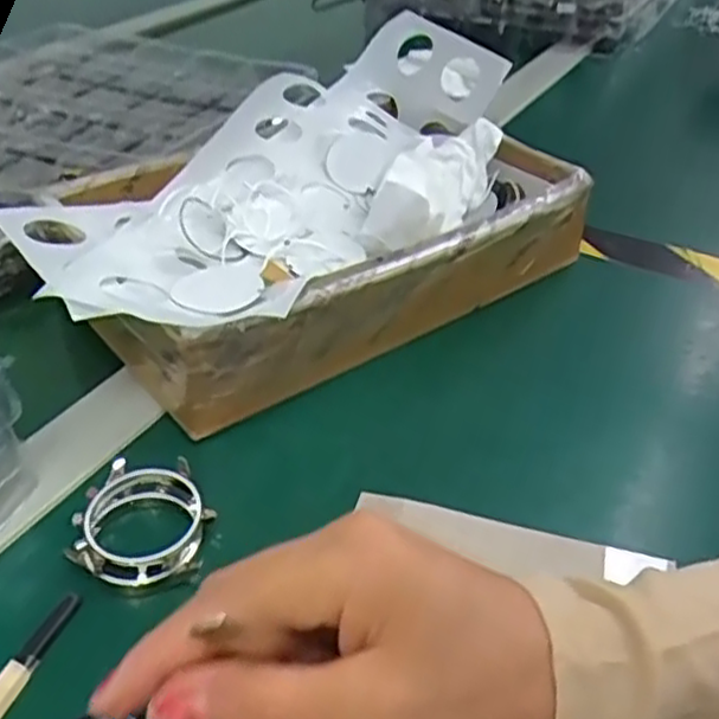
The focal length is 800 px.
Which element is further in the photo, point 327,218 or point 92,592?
point 327,218

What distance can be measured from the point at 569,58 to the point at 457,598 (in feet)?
2.987

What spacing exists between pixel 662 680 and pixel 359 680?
3.09 inches

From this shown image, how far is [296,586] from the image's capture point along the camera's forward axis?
0.195 metres

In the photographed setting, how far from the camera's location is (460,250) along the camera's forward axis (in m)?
0.402

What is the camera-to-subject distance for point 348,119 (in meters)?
0.535

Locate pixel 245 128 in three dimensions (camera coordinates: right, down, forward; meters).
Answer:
(-0.070, -0.142, 0.488)

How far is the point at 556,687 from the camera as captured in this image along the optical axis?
193mm

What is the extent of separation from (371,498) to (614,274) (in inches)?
10.00

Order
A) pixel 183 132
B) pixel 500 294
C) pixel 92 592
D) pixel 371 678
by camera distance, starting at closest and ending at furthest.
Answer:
pixel 371 678 < pixel 92 592 < pixel 500 294 < pixel 183 132

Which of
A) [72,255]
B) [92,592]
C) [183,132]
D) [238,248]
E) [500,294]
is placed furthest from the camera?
[183,132]

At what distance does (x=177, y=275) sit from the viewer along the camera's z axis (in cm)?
37.7

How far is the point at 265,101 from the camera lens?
0.516 meters

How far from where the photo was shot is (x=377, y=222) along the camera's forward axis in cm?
41.1

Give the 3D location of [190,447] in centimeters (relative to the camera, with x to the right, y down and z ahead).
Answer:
(-7.8, 4.0, 36.8)

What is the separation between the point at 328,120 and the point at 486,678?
1.330 feet

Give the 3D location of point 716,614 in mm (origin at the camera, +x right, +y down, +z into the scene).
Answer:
(98, 70, 220)

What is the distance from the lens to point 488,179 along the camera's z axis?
0.455 m

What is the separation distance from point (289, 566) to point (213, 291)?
0.187 m

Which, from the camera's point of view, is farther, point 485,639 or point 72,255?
point 72,255

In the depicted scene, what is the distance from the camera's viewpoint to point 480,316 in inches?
18.26

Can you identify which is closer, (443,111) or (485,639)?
(485,639)

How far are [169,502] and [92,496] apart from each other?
30mm
